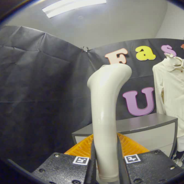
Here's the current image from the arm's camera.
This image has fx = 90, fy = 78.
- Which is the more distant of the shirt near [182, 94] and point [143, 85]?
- point [143, 85]
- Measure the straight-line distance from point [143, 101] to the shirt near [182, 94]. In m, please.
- around 0.41 m
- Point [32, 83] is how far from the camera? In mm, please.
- around 481 mm
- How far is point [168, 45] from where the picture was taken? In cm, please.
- around 69 cm
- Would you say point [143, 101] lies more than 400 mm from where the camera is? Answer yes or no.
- yes
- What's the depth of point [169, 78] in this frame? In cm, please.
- around 41 cm
